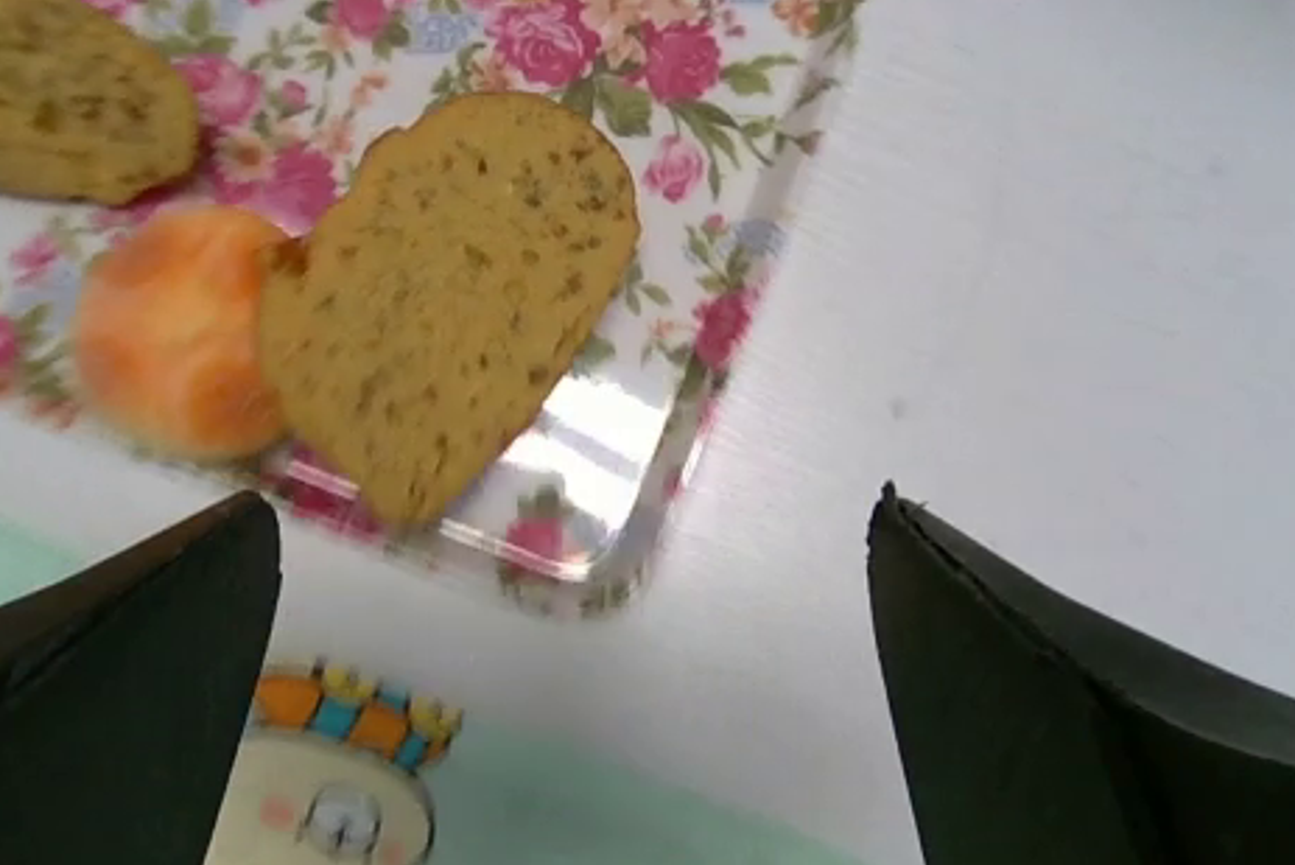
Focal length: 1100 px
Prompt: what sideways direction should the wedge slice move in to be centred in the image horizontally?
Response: right

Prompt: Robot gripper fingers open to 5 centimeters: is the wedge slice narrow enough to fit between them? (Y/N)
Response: N

